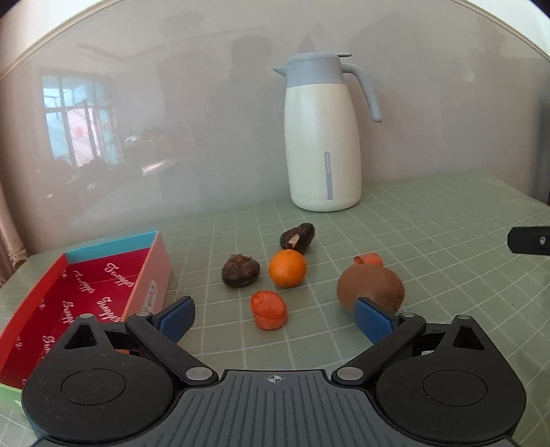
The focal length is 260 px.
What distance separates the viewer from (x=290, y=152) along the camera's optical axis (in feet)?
1.270

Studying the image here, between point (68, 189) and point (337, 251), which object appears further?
point (68, 189)

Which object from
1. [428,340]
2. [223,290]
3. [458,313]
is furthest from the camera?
[223,290]

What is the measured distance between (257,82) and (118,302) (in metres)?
0.420

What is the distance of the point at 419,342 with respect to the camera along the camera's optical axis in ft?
0.266

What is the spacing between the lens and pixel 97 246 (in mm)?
279

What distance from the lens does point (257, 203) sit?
0.482 meters

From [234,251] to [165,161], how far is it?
0.838 feet

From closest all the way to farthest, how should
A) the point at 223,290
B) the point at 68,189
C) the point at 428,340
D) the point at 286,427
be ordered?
the point at 286,427 → the point at 428,340 → the point at 223,290 → the point at 68,189

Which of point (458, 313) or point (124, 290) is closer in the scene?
point (458, 313)

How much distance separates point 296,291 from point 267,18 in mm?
474

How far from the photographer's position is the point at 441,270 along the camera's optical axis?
0.234m

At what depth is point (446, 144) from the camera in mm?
492

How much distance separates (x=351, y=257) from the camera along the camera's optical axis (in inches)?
11.16

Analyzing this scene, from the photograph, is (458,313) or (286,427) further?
(458,313)

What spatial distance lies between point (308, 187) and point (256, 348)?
10.51 inches

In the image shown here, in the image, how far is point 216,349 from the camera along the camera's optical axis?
0.193 meters

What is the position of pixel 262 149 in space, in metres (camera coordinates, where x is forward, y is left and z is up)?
(0.464, 0.022, 0.168)

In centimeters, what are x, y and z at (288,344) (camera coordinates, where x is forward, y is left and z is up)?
(19.0, -1.1, -8.3)

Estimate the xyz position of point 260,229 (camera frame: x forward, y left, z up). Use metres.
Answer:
(0.382, 0.022, 0.013)

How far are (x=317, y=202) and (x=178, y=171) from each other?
10.64 inches

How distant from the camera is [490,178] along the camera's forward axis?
1.548 feet

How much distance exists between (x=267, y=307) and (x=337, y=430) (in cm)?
16.2
